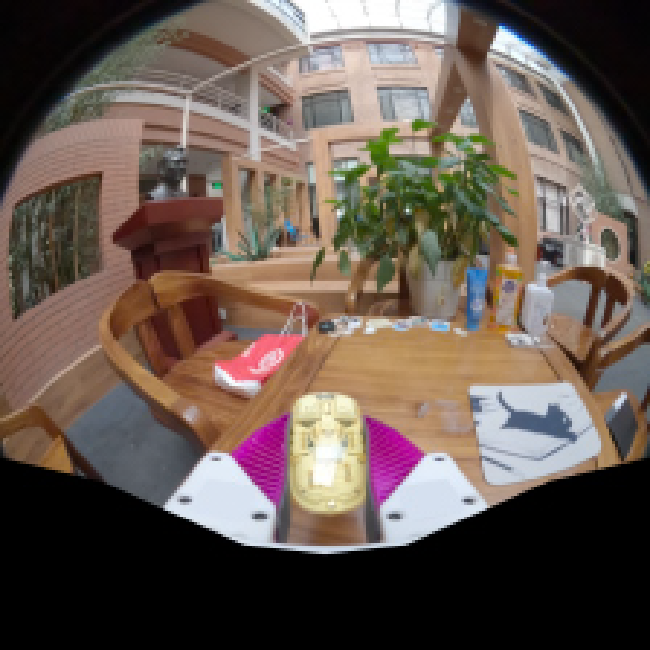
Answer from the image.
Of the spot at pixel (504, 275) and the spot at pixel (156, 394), the spot at pixel (156, 394) is lower.
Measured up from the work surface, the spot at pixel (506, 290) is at 4.5 inches.
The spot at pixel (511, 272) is 6.4 inches above the work surface.
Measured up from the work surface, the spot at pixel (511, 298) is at 3.8 inches.
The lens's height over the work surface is 10.9 inches.
